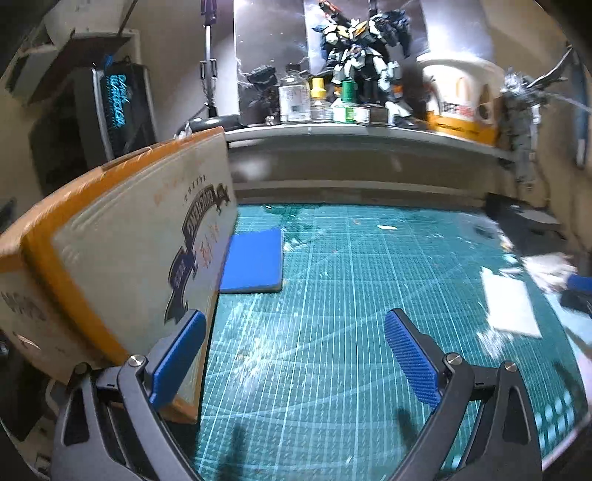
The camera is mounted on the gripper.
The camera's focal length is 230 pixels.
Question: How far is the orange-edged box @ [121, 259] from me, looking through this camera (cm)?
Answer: 8.4 centimetres

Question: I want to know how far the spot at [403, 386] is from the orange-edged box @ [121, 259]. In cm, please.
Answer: 19.5 centimetres

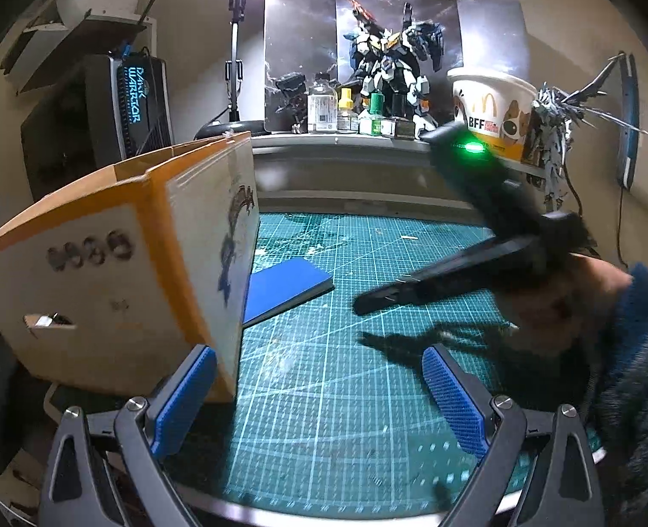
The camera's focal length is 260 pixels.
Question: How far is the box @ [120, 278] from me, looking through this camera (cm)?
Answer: 9.5 centimetres

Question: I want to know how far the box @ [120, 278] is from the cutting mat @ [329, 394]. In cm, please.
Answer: 15.4 centimetres

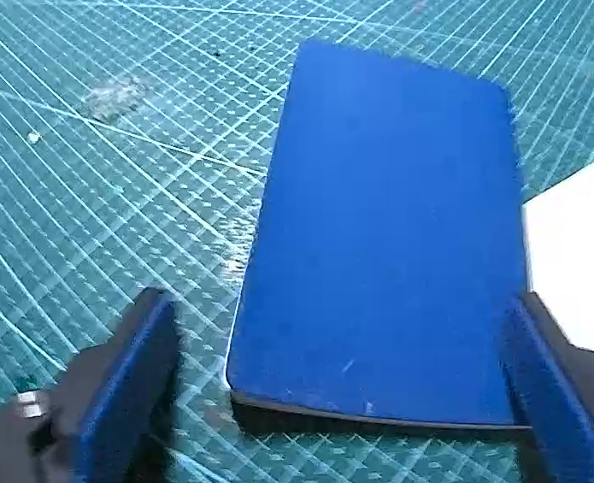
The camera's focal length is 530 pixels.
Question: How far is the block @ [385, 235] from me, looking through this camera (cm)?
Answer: 13.4 centimetres

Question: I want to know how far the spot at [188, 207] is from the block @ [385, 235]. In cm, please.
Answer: 5.6 centimetres

